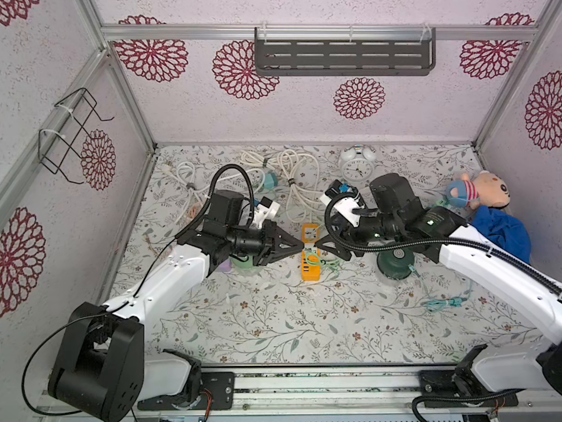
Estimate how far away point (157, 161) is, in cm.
120.5
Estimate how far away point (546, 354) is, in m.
0.486
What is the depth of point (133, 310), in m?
0.455
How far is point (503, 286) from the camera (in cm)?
48.2
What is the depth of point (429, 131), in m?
1.255
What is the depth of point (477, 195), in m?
1.018
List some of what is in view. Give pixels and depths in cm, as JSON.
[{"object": "teal USB cable", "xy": [433, 304], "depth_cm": 86.8}, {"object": "white twin-bell alarm clock", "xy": [357, 166], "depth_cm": 107.6}, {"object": "black wire rack", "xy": [64, 147], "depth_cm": 77.5}, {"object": "pig plush toy", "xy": [488, 190], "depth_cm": 101.4}]
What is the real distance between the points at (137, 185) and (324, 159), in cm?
65.0
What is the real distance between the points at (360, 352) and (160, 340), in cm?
47.4
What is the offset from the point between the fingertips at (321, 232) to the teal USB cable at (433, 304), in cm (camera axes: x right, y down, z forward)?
28.9, 19.9, 11.5
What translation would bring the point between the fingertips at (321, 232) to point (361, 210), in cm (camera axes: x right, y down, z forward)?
7.1, -5.6, -9.4
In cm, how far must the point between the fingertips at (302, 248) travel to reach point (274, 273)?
20.4
